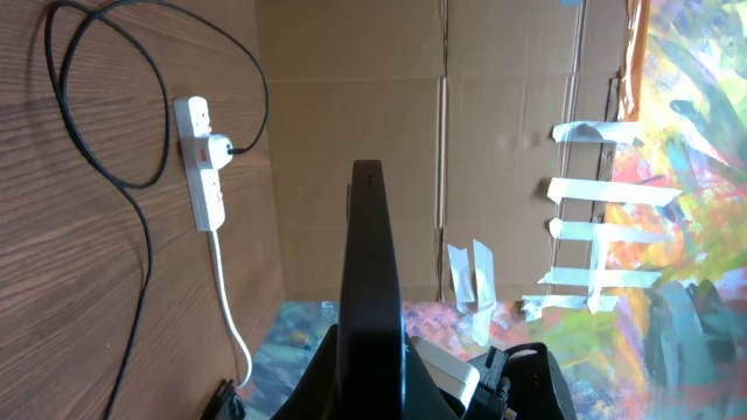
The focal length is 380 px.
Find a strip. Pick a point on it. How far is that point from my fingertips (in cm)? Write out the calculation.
Where the fingertips would meet: pixel (370, 344), depth ≈ 9.5 cm
Strip: pixel (590, 190), depth ≈ 97.2 cm
Forward = object depth - fingertip depth = 97.2 - 9.5 = 87.7 cm
Right of the fingertips ≈ 55.6 cm
Down from the fingertips ≈ -8.5 cm
Distance = √(forward² + right² + down²) = √(87.7² + 55.6² + (-8.5)²) = 104.2 cm
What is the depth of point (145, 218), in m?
0.478
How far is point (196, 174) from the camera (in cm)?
57.3
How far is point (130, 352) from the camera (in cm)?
44.3
